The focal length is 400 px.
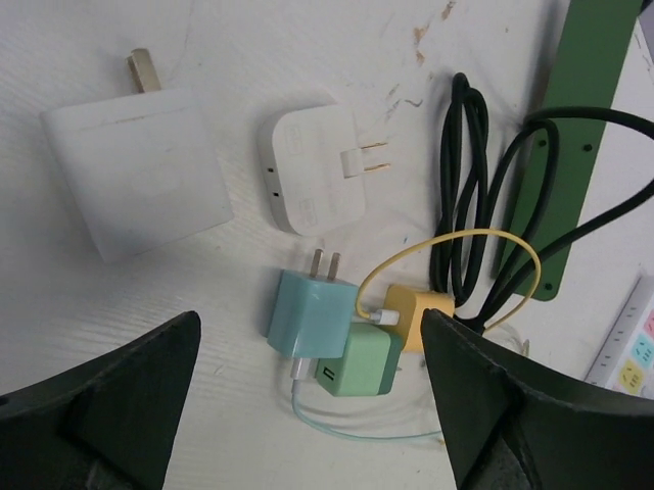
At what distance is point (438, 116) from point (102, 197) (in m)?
0.22

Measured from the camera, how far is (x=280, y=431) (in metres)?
0.24

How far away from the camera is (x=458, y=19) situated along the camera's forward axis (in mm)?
269

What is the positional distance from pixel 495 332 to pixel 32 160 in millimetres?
358

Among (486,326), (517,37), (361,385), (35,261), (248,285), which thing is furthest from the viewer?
(486,326)

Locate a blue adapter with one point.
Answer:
(312,311)

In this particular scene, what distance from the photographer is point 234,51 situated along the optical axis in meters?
0.19

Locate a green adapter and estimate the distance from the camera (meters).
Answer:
(358, 362), 0.236 meters

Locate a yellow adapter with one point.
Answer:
(414,311)

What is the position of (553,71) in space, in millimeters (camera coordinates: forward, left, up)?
(314, -175, 141)

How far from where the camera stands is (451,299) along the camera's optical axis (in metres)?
0.28

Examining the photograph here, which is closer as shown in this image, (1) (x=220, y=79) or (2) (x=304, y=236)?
(1) (x=220, y=79)

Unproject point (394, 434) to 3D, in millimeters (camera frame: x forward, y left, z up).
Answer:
(309, -48, -145)

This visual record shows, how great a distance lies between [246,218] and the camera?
0.21 m

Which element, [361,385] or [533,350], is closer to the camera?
[361,385]

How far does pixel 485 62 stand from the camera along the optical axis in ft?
0.96

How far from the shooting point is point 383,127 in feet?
0.81

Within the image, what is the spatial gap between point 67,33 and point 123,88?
25 millimetres

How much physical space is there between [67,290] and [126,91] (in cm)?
8.7

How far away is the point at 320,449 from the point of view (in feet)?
0.87
